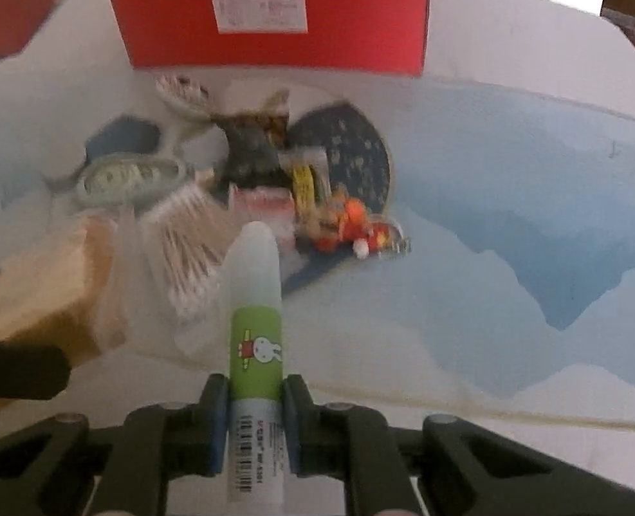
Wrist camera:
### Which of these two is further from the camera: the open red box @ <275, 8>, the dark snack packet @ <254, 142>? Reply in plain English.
The open red box is further.

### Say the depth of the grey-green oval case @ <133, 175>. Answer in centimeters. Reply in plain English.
30.3 centimeters, roughly.

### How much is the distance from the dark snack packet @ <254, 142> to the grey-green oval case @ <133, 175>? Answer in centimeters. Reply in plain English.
That's roughly 8.6 centimeters.

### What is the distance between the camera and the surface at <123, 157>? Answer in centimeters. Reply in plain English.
Maybe 31.5 centimeters.

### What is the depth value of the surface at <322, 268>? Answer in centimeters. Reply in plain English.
It's 26.8 centimeters away.

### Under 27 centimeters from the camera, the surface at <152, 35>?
no

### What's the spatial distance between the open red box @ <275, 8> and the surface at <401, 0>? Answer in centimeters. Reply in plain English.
Somewhere around 10.3 centimeters.

